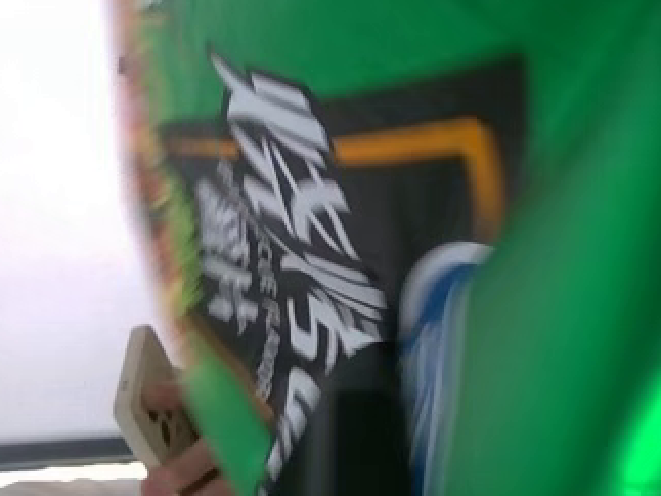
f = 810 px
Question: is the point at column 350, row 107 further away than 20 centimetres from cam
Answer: no

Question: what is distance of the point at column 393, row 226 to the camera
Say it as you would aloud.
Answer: nine centimetres

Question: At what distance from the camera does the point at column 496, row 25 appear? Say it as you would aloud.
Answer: seven centimetres

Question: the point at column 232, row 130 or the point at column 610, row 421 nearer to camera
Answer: the point at column 610, row 421

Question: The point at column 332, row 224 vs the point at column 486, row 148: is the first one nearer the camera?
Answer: no

